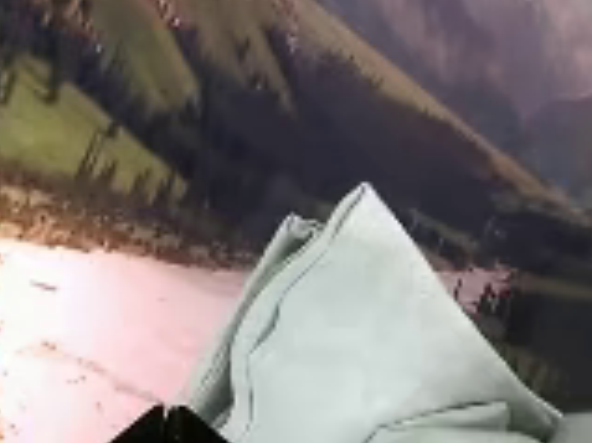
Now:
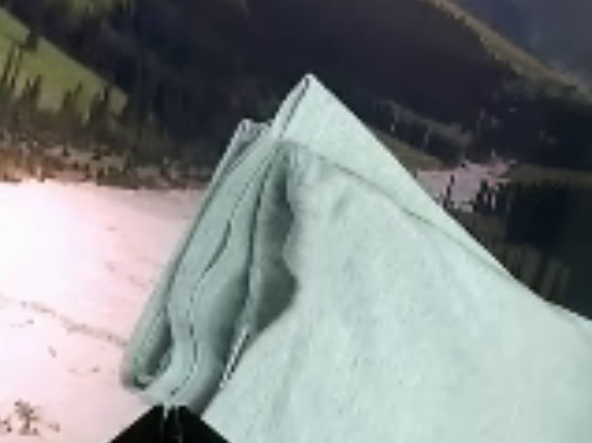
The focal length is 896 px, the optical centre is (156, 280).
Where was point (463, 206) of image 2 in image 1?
[468, 306]
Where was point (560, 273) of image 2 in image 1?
[550, 373]
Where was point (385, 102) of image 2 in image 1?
[406, 208]
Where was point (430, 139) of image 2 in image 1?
[443, 244]
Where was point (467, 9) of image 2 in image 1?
[480, 132]
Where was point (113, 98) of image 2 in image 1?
[176, 184]
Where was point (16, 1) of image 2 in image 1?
[103, 95]
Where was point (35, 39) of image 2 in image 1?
[115, 128]
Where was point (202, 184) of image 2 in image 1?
[244, 266]
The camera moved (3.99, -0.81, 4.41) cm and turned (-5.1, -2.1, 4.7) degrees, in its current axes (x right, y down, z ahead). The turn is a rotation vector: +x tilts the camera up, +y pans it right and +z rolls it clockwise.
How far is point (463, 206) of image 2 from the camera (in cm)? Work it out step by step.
Match in image 1: (468, 306)
Lens distortion: small
Corrected for the turn = (468, 306) rotated by (5.1, 2.1, -4.7) degrees = (504, 199)
Parallax in x = 504 − 463 = 41 px
Pixels from centre = 504 − 156 = 348 px
Depth = (focal length × move right − pixels from centre × move ahead) ÷ parallax = (896 × 3.99 − 348 × 4.41) ÷ 41 = (3575.04 − 1534.68) ÷ 41 = 2040.36 ÷ 41 = 49.8 cm
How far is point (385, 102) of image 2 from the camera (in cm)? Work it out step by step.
Match in image 1: (406, 208)
Lens distortion: small
Corrected for the turn = (406, 208) rotated by (5.1, 2.1, -4.7) degrees = (435, 104)
Parallax in x = 435 − 385 = 50 px
Pixels from centre = 435 − 156 = 279 px
Depth = (focal length × move right − pixels from centre × move ahead) ÷ parallax = (896 × 3.99 − 279 × 4.41) ÷ 50 = (3575.04 − 1230.39) ÷ 50 = 2344.65 ÷ 50 = 46.9 cm
